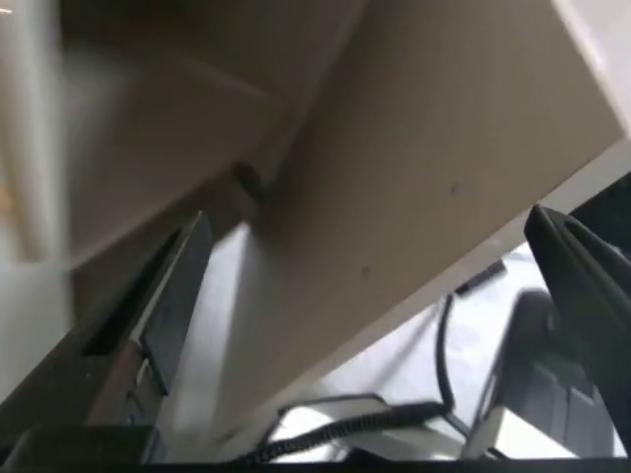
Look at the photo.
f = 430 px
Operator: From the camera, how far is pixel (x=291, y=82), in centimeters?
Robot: 59 cm
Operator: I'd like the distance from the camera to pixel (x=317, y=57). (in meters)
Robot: 0.55 m
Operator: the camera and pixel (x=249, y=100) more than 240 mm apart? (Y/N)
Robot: Y
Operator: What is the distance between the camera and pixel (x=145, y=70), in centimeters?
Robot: 54 cm
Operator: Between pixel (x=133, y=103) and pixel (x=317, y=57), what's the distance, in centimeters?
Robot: 23 cm
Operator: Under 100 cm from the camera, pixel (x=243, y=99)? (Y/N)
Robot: Y
